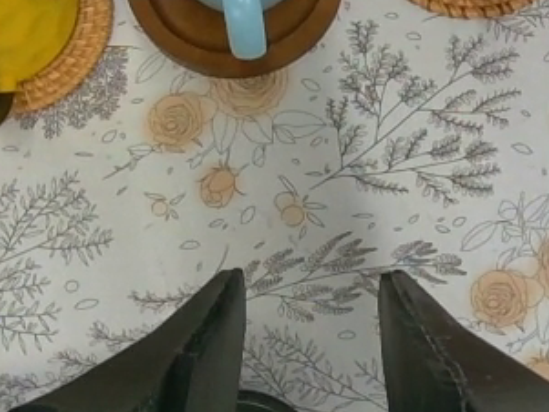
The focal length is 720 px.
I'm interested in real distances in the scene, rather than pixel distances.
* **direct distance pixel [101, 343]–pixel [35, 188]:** 8 cm
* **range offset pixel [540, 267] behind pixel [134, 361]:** 23 cm
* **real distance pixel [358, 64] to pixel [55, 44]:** 14 cm
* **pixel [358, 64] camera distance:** 35 cm
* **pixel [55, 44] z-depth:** 34 cm
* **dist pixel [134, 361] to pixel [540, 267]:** 27 cm
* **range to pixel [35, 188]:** 35 cm
